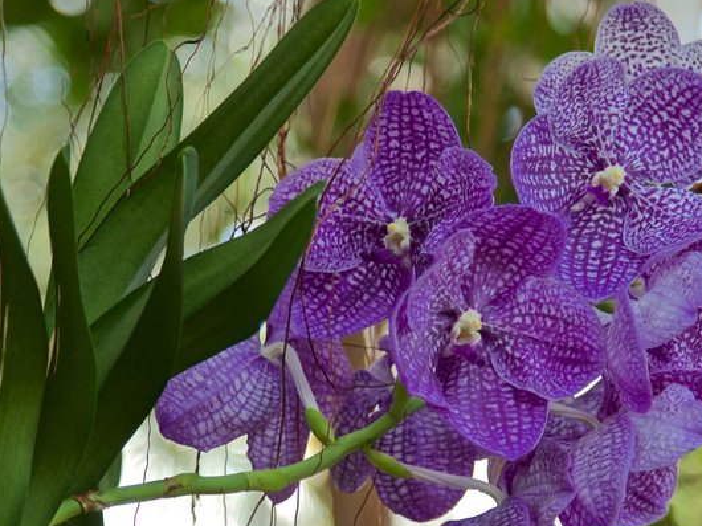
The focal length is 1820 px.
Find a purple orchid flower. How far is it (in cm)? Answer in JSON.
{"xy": [496, 330], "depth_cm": 74.7}
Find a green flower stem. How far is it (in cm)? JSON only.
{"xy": [235, 478], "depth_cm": 71.8}
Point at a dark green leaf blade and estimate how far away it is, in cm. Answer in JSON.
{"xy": [3, 394], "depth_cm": 69.4}
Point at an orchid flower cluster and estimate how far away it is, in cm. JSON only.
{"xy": [530, 312], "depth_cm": 74.8}
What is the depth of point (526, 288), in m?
0.748
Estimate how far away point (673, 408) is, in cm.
74.6
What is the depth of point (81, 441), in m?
0.703
